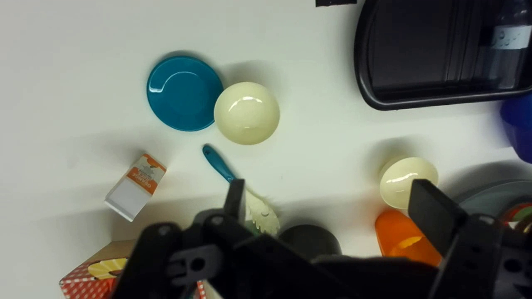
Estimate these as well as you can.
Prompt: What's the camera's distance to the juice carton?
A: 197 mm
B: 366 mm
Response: B

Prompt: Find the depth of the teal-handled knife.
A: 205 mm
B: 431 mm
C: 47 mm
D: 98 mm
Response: B

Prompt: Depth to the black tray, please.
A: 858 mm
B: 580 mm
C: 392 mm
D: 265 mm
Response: C

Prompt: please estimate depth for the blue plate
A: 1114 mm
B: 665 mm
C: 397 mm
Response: C

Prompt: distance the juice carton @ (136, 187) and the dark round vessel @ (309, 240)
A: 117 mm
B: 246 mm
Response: B

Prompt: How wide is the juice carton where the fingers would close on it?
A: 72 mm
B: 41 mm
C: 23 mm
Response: B

